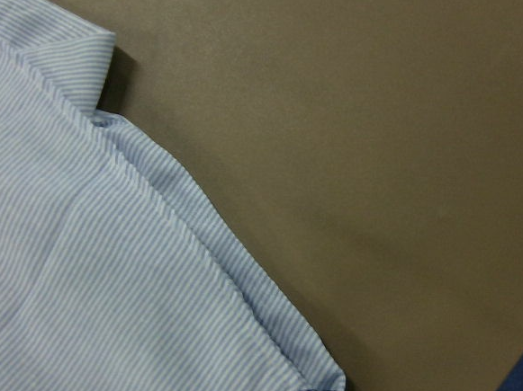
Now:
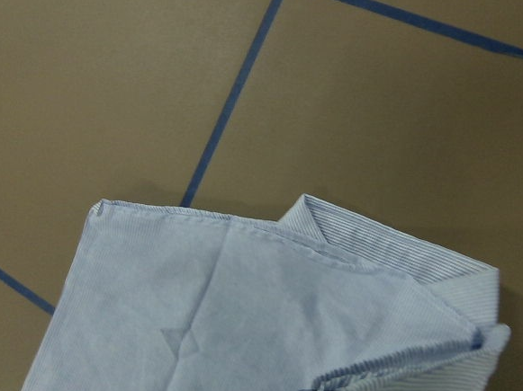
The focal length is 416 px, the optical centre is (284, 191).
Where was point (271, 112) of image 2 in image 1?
out of view
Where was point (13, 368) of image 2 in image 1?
out of view
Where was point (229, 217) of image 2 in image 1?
out of view
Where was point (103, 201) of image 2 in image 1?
out of view
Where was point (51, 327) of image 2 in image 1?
out of view
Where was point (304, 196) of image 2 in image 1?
out of view
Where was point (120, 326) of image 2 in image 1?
out of view
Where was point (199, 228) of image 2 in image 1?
out of view
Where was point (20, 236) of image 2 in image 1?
out of view
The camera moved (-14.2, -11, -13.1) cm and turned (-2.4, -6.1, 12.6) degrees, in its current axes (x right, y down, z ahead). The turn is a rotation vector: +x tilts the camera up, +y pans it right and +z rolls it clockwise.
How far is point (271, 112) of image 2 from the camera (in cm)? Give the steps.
In image 1: out of view, so can't triangulate
Estimated depth ≈ 37.7 cm
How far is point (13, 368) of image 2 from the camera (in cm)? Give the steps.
In image 1: out of view, so can't triangulate
Estimated depth ≈ 43.4 cm
